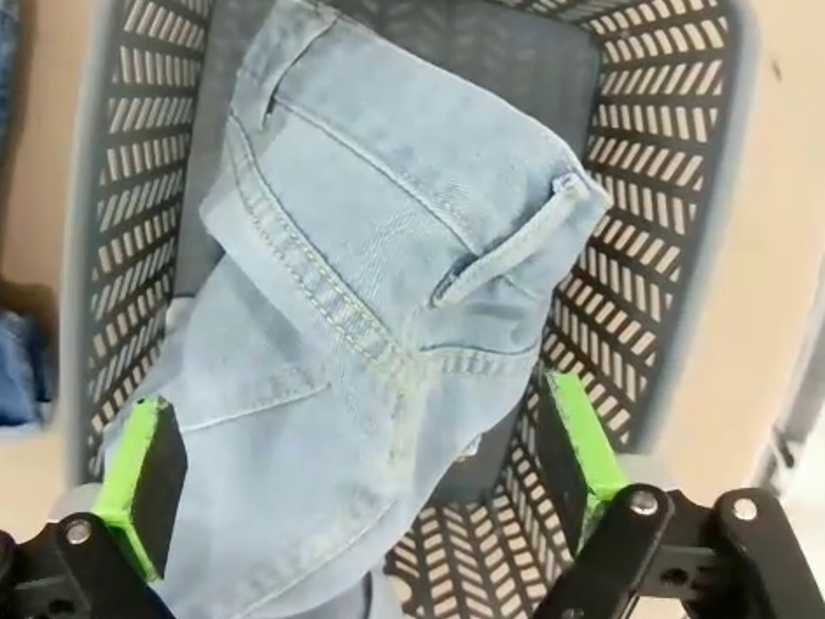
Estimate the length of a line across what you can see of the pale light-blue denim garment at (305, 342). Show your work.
Physical size ≈ 12.0 cm
Edges: (197, 294), (491, 425)
Size in the image = √((491 - 197)² + (425 - 294)²) = 322 px
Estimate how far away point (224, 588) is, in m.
0.187
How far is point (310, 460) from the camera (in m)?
0.203
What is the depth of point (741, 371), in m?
0.364
